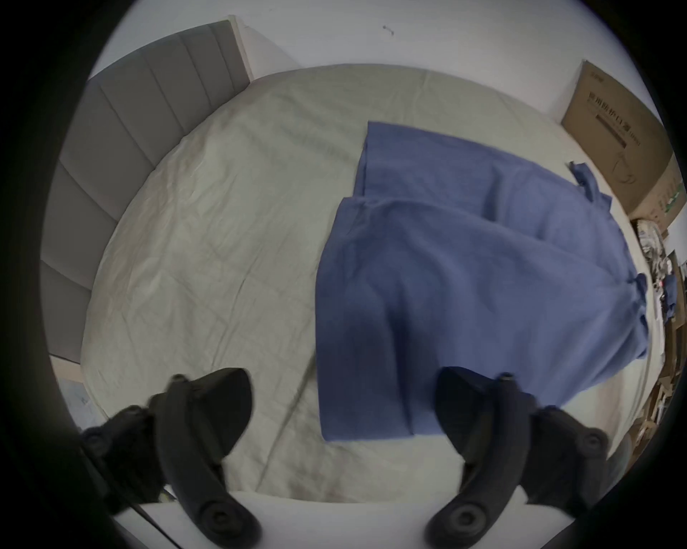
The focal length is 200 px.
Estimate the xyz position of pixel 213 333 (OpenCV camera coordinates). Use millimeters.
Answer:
(-108, 48, 142)

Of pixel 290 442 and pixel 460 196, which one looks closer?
pixel 290 442

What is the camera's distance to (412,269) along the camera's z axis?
0.471ft

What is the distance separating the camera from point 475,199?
0.178 meters

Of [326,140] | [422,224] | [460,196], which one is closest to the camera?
[422,224]

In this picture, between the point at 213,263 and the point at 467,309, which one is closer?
the point at 467,309

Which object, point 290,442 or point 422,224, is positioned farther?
point 422,224

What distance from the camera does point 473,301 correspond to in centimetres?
13.5

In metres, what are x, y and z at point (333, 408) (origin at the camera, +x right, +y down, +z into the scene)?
(-0.007, 0.087, 0.114)

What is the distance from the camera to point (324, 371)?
125mm

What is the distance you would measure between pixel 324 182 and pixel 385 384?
7.48 inches

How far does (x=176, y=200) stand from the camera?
216mm

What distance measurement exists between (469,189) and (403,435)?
0.237 m

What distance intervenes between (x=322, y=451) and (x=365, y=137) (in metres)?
0.331

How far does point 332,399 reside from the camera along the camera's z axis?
117mm

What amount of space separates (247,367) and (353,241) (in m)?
0.127

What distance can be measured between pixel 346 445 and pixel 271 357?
8.2 cm

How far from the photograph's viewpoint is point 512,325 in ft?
0.400

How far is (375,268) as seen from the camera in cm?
15.1

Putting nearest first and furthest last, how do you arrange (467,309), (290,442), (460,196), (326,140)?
(290,442) < (467,309) < (460,196) < (326,140)

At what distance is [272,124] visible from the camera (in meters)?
0.268

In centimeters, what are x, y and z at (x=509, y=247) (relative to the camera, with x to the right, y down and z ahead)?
(14.7, -2.4, 14.1)

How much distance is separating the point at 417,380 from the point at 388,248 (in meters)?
0.100
